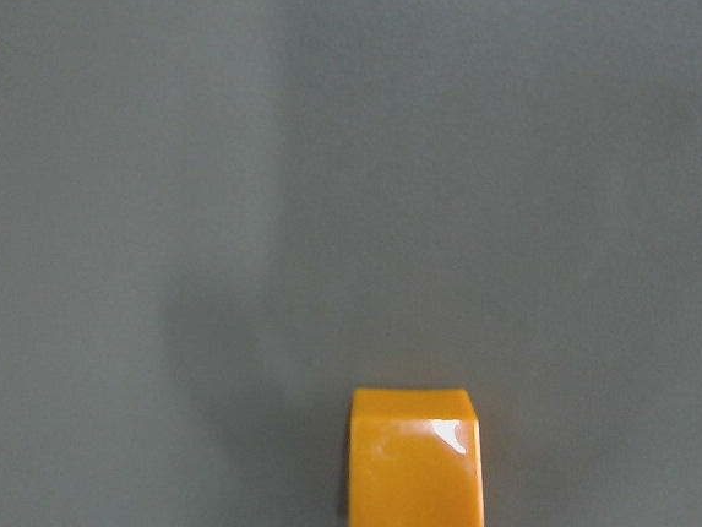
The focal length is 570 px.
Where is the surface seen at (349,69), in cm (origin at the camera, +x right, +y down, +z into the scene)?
(0.0, -5.0, 14.7)

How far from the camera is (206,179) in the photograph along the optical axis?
0.154m

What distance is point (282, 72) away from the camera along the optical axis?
14.8 cm

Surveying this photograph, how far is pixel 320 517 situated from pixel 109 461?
0.065m

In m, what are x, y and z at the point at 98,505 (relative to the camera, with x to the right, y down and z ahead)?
(-0.077, 0.074, 0.173)

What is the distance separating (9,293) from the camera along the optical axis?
0.164 metres

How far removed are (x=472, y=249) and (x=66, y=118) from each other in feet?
0.377

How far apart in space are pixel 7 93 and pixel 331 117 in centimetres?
8.8

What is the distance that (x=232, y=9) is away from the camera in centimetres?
14.7

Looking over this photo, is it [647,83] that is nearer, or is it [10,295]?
[647,83]

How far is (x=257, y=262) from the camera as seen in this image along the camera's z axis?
0.157 m

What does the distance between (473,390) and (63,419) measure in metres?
0.121

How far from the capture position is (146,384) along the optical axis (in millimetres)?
165

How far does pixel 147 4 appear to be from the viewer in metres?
0.148

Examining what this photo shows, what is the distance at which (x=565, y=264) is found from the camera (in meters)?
0.150

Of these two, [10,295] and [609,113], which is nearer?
[609,113]

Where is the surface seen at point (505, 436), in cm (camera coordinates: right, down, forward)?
(4.4, 4.9, 16.0)

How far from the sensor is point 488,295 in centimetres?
15.4

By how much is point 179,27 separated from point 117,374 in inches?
3.85

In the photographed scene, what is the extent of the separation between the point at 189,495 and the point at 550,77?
0.511ft
